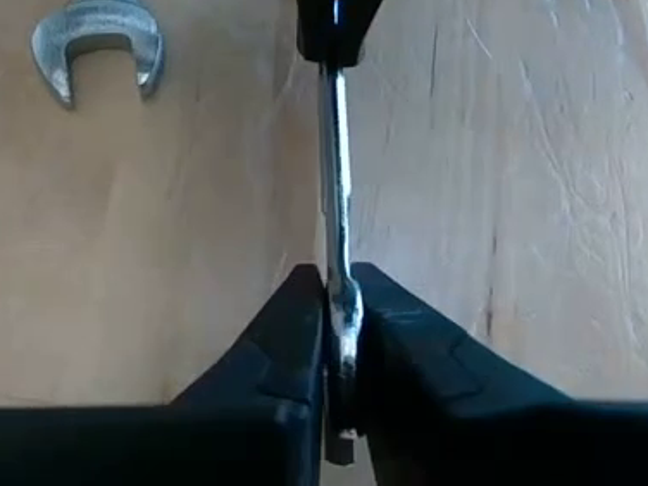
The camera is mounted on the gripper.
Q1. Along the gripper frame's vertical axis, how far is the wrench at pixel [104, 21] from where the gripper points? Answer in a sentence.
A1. Viewed through the wrist-mounted camera, the wrench at pixel [104, 21] is displaced vertically from the gripper's boresight by 0.05 metres up.

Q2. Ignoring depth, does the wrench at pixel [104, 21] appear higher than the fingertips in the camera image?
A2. Yes.

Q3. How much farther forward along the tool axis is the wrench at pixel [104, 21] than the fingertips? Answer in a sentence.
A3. Projected onto the approach axis, the distance from the fingertips to the wrench at pixel [104, 21] comes to 0.04 metres.

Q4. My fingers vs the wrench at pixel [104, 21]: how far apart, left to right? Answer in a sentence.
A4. The TCP must translate sideways to align with the wrench at pixel [104, 21], by 0.05 metres to the left.

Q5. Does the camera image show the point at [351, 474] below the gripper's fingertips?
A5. Yes.

